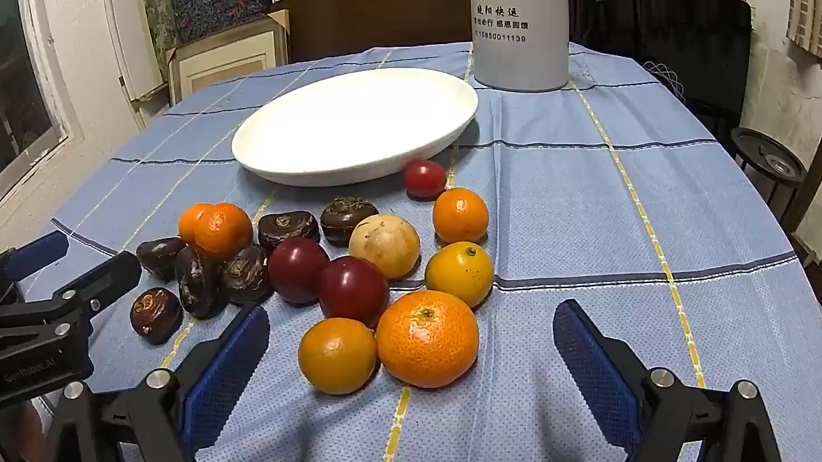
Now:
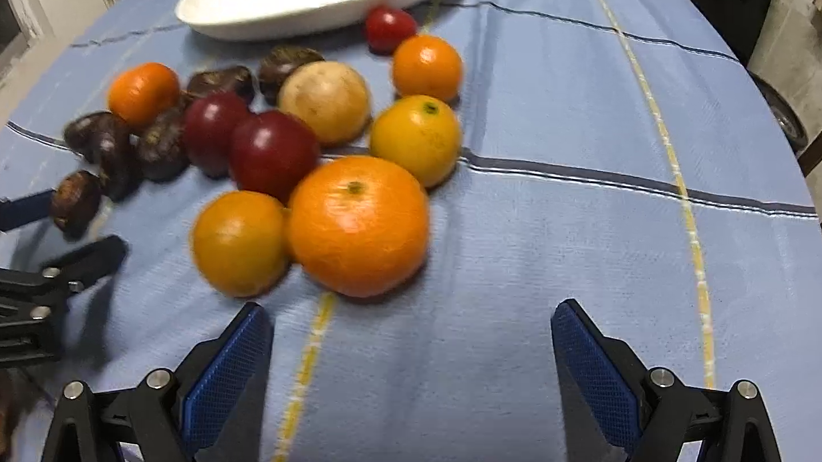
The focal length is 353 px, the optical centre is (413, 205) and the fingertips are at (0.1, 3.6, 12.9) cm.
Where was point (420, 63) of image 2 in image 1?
[455, 212]
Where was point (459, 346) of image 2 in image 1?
[505, 415]
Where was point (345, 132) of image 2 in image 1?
[405, 270]
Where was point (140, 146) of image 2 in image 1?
[223, 274]
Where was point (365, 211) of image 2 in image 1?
[436, 328]
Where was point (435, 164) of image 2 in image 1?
[477, 292]
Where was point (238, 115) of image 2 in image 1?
[319, 258]
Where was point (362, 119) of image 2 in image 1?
[416, 258]
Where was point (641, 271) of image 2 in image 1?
[637, 344]
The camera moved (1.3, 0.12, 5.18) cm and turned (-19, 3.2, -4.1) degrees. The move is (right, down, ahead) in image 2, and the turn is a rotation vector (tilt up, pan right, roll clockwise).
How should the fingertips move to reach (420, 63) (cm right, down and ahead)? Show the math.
In image 1: (455, 212)
Lens distortion: too large to triangulate
Depth ~ 15.4 cm
Right of the camera ~ 0.3 cm
Down from the camera ~ -6.6 cm
Offset = (right, down, depth) - fingertips = (0.3, -6.6, 15.4) - (0.1, 3.6, 12.9) = (0.2, -10.2, 2.5) cm
Between the fingers? no
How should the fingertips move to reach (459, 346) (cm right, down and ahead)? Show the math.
In image 1: (505, 415)
Lens distortion: too large to triangulate
Depth ~ 11.1 cm
Right of the camera ~ 1.5 cm
Down from the camera ~ 4.7 cm
Offset = (right, down, depth) - fingertips = (1.5, 4.7, 11.1) - (0.1, 3.6, 12.9) = (1.4, 1.1, -1.8) cm
Between the fingers? yes
